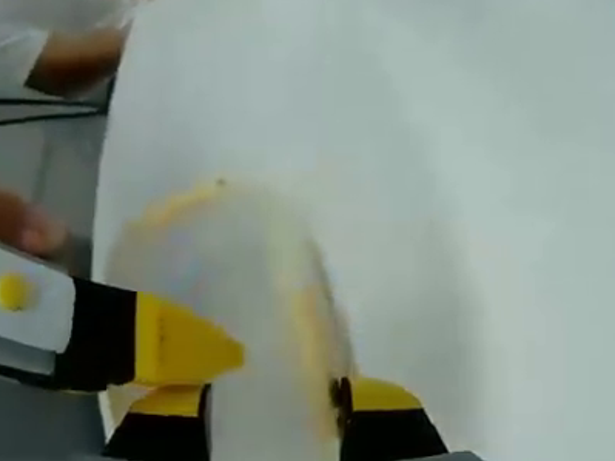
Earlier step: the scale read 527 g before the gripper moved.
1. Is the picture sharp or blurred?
Much of the picture is blurred.
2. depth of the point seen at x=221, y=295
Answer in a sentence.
Looking through the camera, the point seen at x=221, y=295 is about 21.3cm away.
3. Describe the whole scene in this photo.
Black and yellow gripper parts reach in from the left and bottom over a plain white surface. A blurry, pale rounded object with yellowish edges lies between them. At the left edge there are dark cables and what looks like parts of a person's hand or arm.
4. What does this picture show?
It shows yellow-tipped black gripper parts around a blurry, pale object with yellow edges on a white surface.
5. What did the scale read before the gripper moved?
527 g
